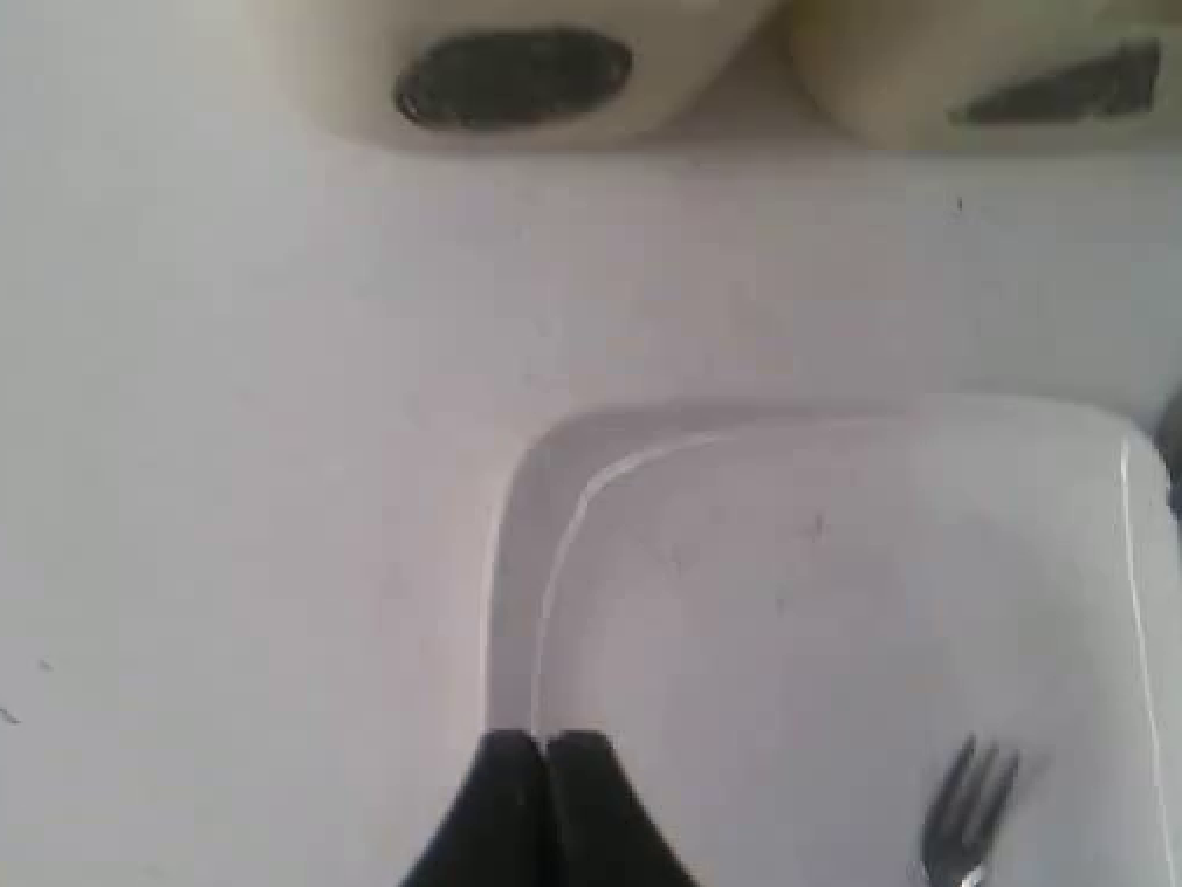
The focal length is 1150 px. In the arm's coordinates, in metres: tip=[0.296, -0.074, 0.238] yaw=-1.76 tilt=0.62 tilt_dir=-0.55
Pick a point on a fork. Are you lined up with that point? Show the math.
Fork: at (965, 813)
Going straight down, the gripper lands at: (341, 782)
Gap right in the picture ≈ 0.192 m
Gap up in the picture ≈ -0.009 m
Picture right, in the arm's axes = (cos(yaw), sin(yaw)) = (cos(-1.76), sin(-1.76)) = (-0.188, -0.982)
Picture up, in the arm's axes = (-sin(yaw), cos(yaw)) = (0.982, -0.188)
Move = gap right × picture right + gap up × picture up = 0.192 × (-0.188, -0.982) + (-0.009) × (0.982, -0.188) = (-0.045, -0.187) m
New position = tip + move = (0.296, -0.074) + (-0.045, -0.187) = (0.251, -0.261) m
Distance to move = √((-0.045)² + (-0.187)²) = 0.192 m
Lined up (within 0.02 m)? 0.192 ≥ 0.02, so no
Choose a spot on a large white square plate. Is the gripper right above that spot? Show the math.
Large white square plate: at (789, 602)
Going straight down, the gripper lands at: (341, 782)
Gap right in the picture ≈ 0.138 m
Gap up in the picture ≈ 0.056 m
Picture right, in the arm's axes = (cos(yaw), sin(yaw)) = (cos(-1.76), sin(-1.76)) = (-0.188, -0.982)
Picture up, in the arm's axes = (-sin(yaw), cos(yaw)) = (0.982, -0.188)
Move = gap right × picture right + gap up × picture up = 0.138 × (-0.188, -0.982) + 0.056 × (0.982, -0.188) = (0.029, -0.146) m
New position = tip + move = (0.296, -0.074) + (0.029, -0.146) = (0.325, -0.220) m
Distance to move = √(0.029² + (-0.146)²) = 0.149 m
Lined up (within 0.02 m)? 0.149 ≥ 0.02, so no
